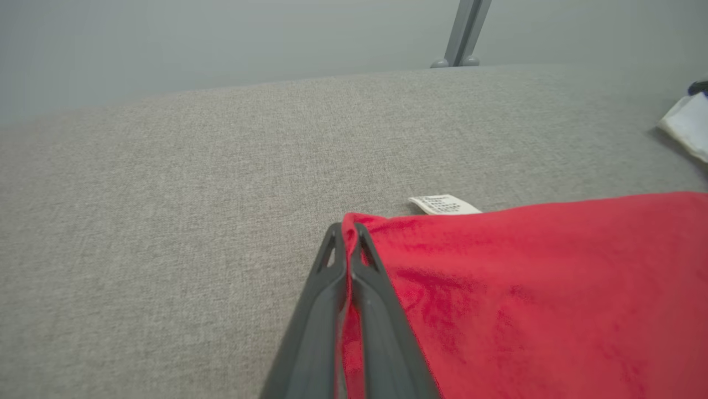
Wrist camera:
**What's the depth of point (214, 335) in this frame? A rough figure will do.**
Point (214, 335) sits about 11 cm away.

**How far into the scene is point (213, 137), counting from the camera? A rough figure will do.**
Close to 19 cm.

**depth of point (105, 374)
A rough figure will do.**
I'd say 10 cm.

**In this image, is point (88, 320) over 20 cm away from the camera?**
Nope.

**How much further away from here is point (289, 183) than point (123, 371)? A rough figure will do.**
Something like 6 cm.

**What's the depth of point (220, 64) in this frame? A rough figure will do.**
It's 45 cm away.

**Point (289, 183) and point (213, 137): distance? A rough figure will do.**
Best guess: 8 cm.

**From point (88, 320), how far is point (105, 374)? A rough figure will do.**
Just about 3 cm.

